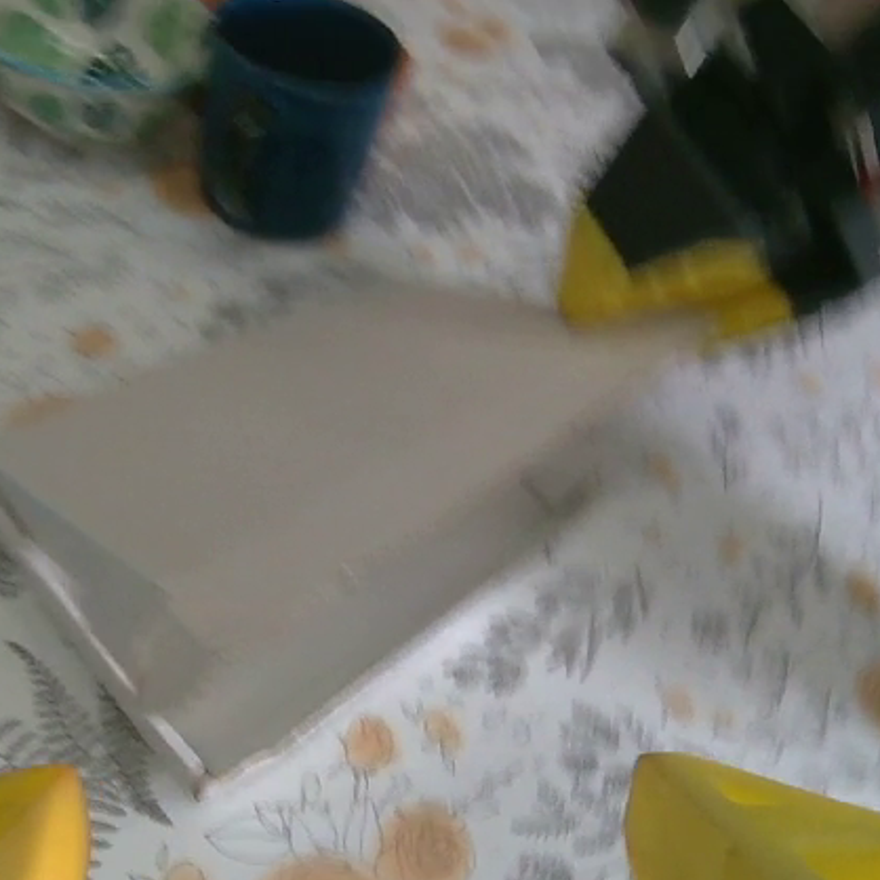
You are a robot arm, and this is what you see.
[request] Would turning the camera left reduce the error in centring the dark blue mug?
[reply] yes
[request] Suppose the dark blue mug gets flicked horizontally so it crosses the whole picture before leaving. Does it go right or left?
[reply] right
